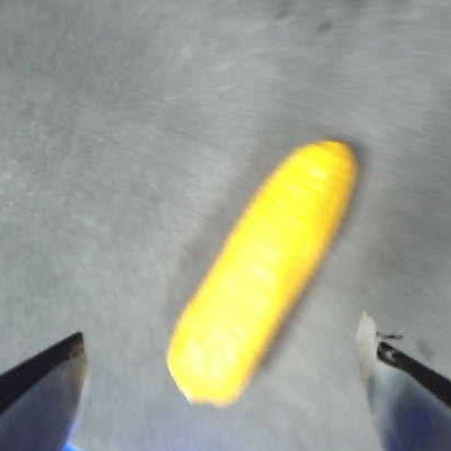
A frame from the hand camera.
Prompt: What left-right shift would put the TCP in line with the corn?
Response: right 0.7 inches

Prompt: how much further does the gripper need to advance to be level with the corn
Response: 3.5 inches

